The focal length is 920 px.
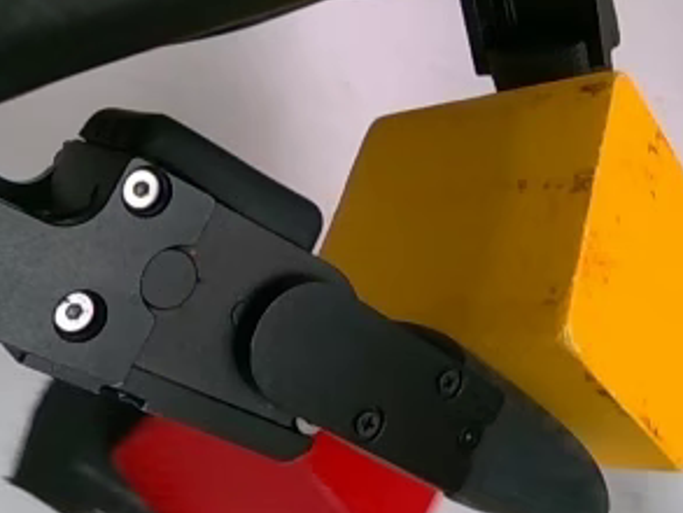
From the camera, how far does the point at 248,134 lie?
254 millimetres

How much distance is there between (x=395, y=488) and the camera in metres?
0.17

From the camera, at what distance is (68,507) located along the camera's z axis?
190 millimetres

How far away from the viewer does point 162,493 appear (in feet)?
0.64

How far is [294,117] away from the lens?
0.882 feet

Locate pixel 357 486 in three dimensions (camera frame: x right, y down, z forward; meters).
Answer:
(0.003, 0.041, 0.171)

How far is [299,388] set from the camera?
9.2cm

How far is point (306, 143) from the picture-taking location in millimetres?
269

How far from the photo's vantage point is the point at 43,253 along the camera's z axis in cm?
7.8

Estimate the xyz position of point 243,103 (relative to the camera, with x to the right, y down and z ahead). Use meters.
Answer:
(-0.027, -0.043, 0.256)

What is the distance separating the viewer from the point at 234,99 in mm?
255
